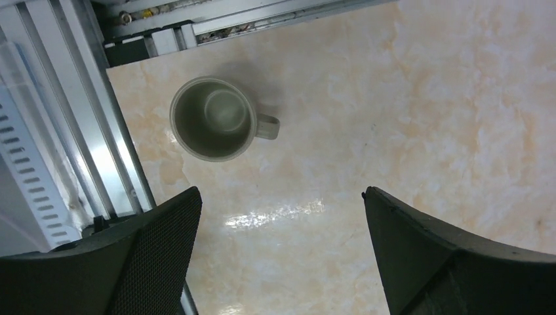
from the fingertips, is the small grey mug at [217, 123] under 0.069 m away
no
